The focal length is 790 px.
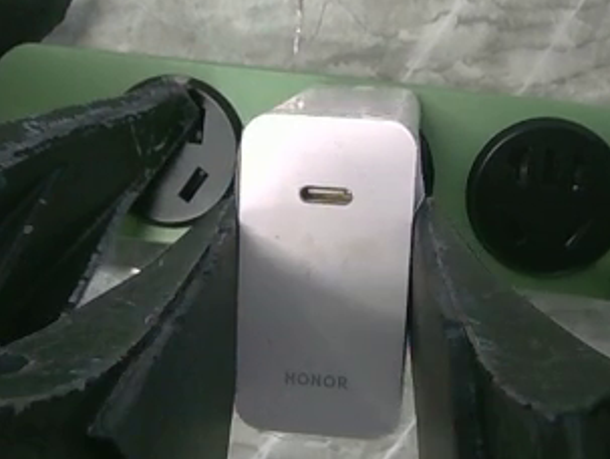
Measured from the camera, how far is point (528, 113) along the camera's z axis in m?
0.18

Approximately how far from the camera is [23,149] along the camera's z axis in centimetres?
14.3

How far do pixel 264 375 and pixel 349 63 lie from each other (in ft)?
0.36

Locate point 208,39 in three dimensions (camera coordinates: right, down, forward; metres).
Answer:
(-0.027, -0.053, 0.217)

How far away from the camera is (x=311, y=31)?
0.21 metres

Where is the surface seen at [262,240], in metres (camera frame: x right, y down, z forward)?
(-0.007, 0.001, 0.131)

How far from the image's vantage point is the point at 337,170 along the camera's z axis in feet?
0.42

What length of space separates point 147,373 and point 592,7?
0.17 metres

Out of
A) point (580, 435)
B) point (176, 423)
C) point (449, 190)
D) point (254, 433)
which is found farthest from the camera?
point (254, 433)

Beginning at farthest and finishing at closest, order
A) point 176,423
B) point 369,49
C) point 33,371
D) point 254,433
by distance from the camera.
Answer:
point 254,433
point 369,49
point 176,423
point 33,371

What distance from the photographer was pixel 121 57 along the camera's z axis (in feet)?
0.62

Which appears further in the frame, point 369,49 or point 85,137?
point 369,49

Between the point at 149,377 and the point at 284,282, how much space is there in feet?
0.16

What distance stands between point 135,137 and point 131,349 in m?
0.09

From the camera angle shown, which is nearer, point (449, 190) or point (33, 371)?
point (33, 371)

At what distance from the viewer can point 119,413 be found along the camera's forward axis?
7.5 cm

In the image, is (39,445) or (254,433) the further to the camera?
(254,433)

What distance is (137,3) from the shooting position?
21.6 cm

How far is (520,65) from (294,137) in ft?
0.36

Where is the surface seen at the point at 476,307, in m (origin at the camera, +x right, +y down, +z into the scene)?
(0.020, 0.009, 0.095)

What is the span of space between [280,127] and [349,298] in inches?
1.17

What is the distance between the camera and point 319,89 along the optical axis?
17.3 cm

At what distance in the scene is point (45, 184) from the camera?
0.489 feet
